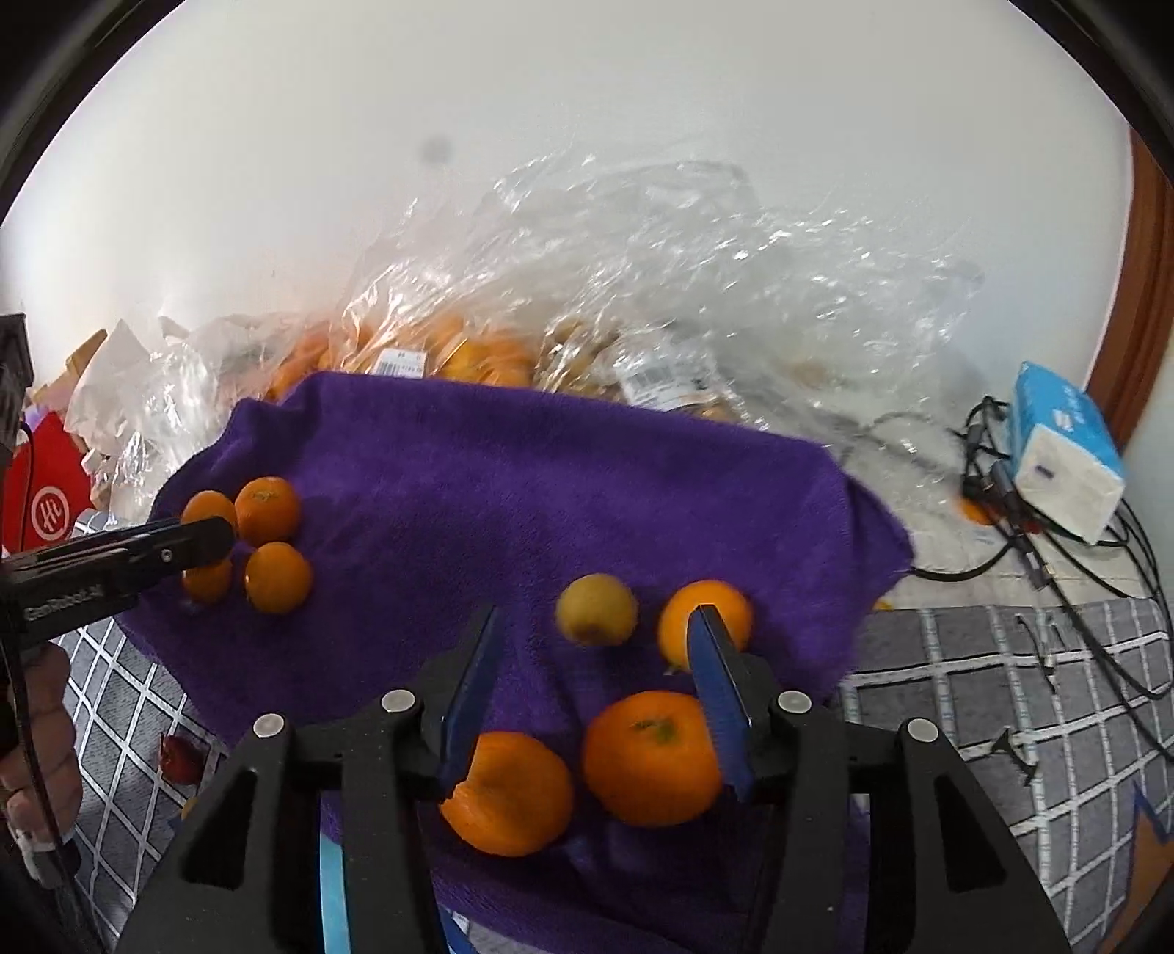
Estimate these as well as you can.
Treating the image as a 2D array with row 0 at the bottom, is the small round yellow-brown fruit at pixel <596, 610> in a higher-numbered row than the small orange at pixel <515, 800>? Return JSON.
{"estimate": "yes"}
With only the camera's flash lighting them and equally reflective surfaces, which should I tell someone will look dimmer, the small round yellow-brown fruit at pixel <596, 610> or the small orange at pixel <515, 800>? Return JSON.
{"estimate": "the small round yellow-brown fruit"}
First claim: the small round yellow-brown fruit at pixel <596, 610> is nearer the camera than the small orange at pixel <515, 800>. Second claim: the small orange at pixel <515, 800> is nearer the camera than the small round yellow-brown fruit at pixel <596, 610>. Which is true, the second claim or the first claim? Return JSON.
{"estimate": "the second claim"}
